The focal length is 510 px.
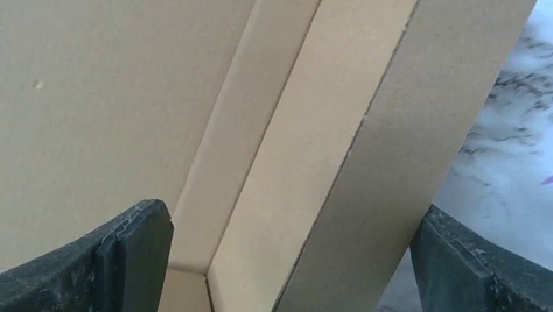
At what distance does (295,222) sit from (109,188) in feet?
0.300

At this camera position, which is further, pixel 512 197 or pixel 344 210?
pixel 512 197

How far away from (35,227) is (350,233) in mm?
163

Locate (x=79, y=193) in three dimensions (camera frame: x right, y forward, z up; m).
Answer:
(-0.087, 0.230, -0.017)

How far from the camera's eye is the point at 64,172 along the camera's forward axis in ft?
0.739

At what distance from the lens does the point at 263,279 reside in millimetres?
205

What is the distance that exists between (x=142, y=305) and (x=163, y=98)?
0.376 ft

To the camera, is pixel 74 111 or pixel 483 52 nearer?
pixel 483 52

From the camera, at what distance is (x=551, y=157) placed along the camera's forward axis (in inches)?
6.91

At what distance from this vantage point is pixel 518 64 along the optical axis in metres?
0.186

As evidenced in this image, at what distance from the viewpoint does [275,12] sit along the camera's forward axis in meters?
0.221

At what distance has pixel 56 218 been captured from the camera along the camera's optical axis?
0.758ft

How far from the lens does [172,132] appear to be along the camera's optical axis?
0.754ft

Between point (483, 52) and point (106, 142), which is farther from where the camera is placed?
point (106, 142)

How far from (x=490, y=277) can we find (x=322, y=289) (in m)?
0.055

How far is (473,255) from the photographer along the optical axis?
3.83 inches

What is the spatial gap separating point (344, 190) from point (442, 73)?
0.036 m

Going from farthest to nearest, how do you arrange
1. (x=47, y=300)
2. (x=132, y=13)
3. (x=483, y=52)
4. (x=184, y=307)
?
(x=184, y=307) → (x=132, y=13) → (x=483, y=52) → (x=47, y=300)

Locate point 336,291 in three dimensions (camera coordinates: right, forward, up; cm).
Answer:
(1.6, 13.3, -3.6)

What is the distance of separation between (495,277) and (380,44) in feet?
0.350

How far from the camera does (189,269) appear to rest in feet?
0.837

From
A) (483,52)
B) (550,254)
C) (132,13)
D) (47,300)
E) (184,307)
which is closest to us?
(47,300)

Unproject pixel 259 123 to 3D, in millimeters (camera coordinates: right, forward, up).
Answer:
(-8, 238, 15)
